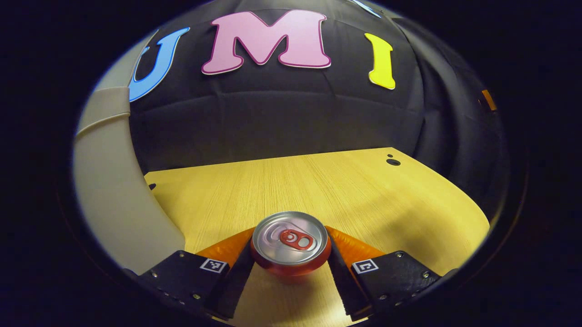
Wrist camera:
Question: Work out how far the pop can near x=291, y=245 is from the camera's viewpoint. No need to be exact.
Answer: roughly 0.10 meters

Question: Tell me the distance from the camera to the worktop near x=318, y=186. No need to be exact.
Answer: roughly 0.36 meters

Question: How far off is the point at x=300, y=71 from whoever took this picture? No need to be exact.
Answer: roughly 0.32 meters

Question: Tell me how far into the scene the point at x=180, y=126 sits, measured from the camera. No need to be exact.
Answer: roughly 0.34 meters

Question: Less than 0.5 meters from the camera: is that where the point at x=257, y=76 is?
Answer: yes

